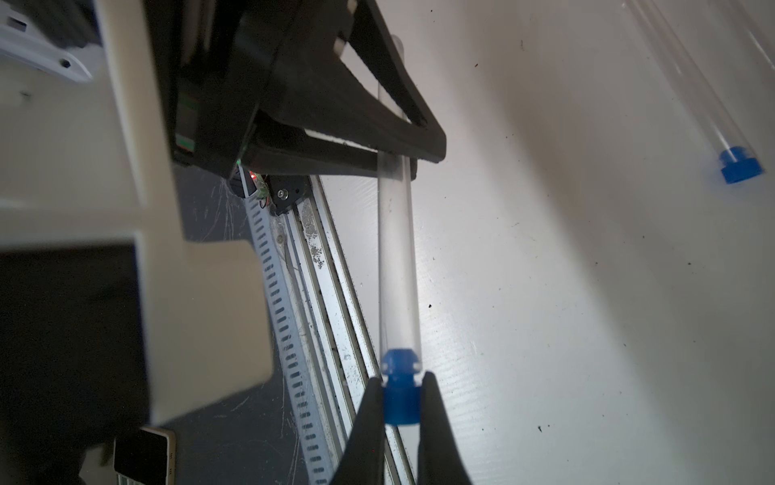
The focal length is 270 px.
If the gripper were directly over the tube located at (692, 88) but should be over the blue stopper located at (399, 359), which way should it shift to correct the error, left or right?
left
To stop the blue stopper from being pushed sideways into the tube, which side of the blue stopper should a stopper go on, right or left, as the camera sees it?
right
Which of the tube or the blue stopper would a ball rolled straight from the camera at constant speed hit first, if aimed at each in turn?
the blue stopper
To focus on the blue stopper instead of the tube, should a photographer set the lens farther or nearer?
nearer
